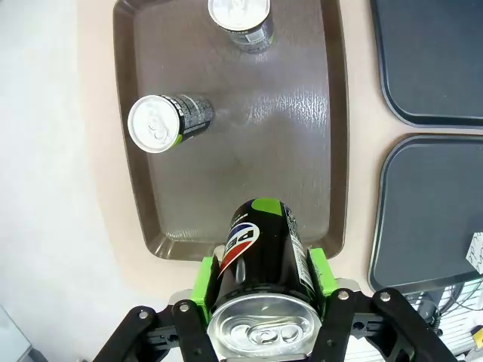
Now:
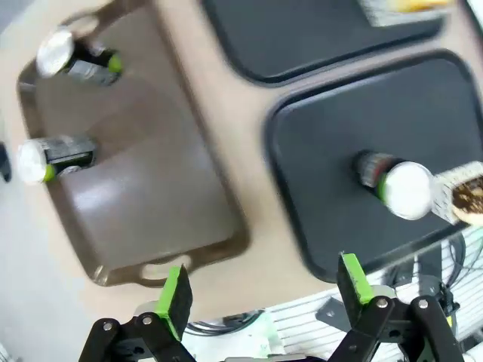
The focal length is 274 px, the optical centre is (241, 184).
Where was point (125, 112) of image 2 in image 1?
[257, 89]
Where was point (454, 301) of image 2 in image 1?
[439, 327]
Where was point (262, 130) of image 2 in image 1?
[384, 157]
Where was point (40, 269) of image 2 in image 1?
[75, 218]
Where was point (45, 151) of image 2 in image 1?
[181, 117]
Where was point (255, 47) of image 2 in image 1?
[404, 80]
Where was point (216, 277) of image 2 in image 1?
hidden
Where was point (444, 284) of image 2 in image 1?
[438, 310]
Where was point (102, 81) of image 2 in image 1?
[246, 48]
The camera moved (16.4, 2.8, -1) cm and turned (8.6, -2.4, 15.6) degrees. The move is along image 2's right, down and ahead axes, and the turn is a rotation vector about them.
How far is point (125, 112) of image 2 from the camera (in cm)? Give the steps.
Match in image 1: (257, 89)
Lens distortion: too large to triangulate
Depth ≈ 34.1 cm
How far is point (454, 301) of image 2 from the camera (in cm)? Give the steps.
Match in image 1: (439, 327)
Lens distortion: too large to triangulate
Depth ≈ 51.9 cm
